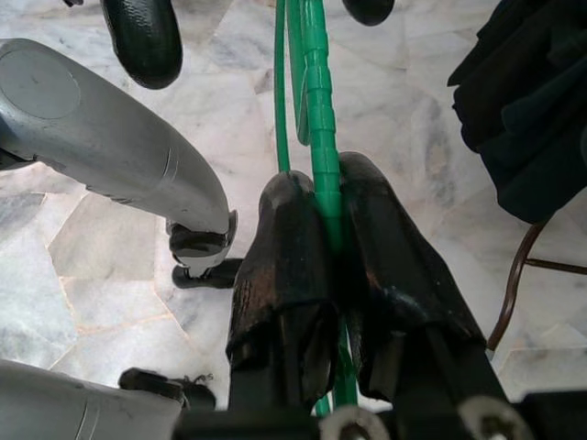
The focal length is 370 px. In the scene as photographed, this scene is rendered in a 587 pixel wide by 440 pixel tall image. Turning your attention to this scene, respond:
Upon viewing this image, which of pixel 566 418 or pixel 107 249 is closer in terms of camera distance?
pixel 566 418

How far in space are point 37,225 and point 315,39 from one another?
3.255ft

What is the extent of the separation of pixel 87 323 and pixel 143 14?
32.25 inches

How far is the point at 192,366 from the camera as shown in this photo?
741mm

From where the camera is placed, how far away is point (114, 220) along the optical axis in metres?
0.877

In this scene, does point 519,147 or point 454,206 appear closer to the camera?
point 519,147

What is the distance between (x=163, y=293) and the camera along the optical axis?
31.78 inches

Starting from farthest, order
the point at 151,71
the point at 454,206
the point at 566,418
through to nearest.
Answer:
the point at 454,206
the point at 151,71
the point at 566,418

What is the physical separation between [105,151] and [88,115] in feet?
0.096

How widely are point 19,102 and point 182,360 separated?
62.2 centimetres

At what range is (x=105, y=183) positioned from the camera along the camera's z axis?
311 millimetres

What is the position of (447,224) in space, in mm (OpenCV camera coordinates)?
(377, 27, 895)

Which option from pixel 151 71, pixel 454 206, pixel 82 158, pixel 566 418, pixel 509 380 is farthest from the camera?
pixel 454 206

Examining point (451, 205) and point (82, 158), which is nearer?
point (82, 158)

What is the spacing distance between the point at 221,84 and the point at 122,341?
717mm

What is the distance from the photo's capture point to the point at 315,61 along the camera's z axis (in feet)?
0.276

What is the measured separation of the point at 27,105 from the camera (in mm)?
252

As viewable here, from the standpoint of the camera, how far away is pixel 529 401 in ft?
0.207

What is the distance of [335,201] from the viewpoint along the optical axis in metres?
0.074

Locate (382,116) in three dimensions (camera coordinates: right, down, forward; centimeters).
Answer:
(24.8, -26.5, 101.7)

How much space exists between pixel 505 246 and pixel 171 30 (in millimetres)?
942

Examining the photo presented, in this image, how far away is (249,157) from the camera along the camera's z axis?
3.123ft

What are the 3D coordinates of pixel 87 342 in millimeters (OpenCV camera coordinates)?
(-424, 269, 764)
